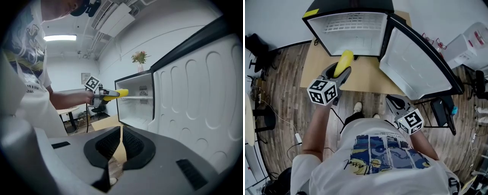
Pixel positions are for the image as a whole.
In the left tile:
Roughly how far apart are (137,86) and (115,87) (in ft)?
0.787

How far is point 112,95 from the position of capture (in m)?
0.303

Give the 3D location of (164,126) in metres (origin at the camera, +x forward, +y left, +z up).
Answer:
(0.197, -0.184, -0.122)

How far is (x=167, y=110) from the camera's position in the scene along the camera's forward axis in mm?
184

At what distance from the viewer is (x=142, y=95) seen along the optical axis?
579mm

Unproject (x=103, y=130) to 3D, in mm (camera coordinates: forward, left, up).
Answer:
(85, 30, -55)

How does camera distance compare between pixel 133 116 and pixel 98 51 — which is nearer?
pixel 133 116

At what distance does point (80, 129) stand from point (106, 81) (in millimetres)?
1952

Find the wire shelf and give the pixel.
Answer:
[138, 97]

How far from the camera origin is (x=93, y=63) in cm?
251.7

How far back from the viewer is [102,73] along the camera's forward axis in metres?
2.431

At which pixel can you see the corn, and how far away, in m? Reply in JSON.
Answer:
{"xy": [123, 92], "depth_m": 0.342}

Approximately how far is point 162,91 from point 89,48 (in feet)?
9.617

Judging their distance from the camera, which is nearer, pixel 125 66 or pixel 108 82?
pixel 125 66

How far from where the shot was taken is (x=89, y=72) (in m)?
2.421

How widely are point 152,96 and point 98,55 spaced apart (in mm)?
3072

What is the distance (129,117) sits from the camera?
2.123 feet

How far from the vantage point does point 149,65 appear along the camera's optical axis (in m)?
0.930

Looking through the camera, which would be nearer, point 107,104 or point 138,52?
point 138,52
